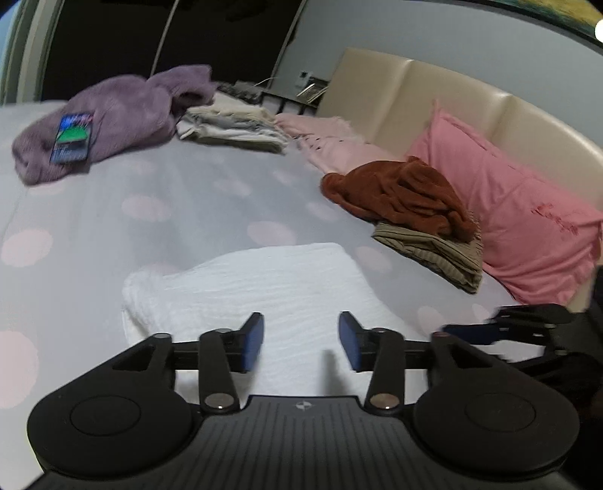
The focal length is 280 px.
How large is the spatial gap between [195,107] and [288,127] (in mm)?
475

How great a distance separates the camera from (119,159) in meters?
0.423

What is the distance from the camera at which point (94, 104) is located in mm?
395

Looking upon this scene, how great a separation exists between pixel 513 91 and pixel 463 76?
0.645 feet

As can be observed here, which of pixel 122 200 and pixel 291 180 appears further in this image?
pixel 291 180

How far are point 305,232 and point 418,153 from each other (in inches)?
23.58

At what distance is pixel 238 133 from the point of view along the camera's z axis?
0.676 metres

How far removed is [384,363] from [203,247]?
27.8cm

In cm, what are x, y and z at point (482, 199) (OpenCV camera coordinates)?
(50.0, -13.9, 66.0)

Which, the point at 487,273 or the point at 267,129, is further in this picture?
the point at 267,129

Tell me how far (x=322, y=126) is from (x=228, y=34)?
4.128 ft

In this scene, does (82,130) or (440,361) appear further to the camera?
(82,130)

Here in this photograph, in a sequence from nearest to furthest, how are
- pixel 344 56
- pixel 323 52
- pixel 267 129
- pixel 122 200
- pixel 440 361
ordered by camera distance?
pixel 440 361
pixel 122 200
pixel 267 129
pixel 344 56
pixel 323 52

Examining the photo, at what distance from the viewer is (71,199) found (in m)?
0.282

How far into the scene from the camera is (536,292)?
51.1 centimetres

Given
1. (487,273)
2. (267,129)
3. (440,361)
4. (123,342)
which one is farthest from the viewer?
(267,129)

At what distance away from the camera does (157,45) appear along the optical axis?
4.239 feet

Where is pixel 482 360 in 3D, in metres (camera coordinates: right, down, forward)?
(0.060, 0.037, 0.074)

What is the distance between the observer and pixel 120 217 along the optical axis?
0.974 ft

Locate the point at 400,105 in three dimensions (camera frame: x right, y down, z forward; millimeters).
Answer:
(395, -584, 980)

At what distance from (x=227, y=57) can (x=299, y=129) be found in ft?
4.000

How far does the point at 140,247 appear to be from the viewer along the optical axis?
0.892 feet

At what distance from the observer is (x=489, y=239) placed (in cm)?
63.5
